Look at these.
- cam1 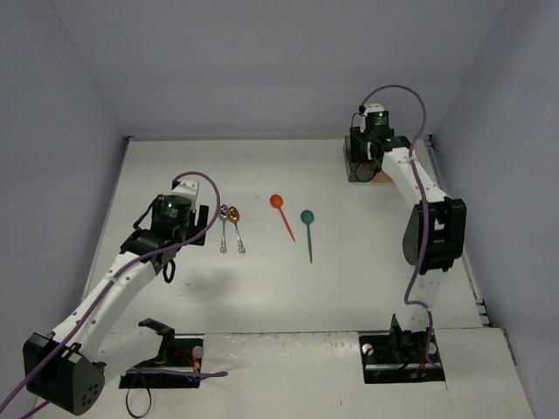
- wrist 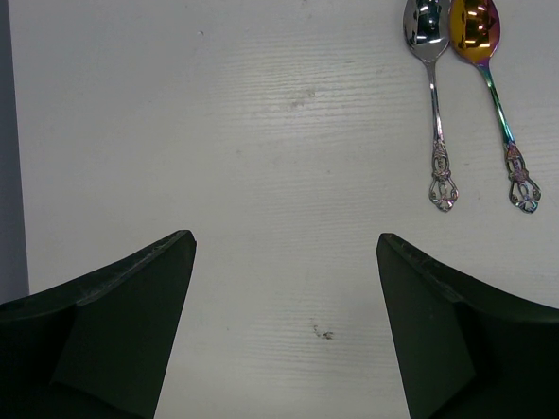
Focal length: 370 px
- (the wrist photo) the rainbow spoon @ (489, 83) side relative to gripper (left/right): right
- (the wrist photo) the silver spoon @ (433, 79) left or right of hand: right
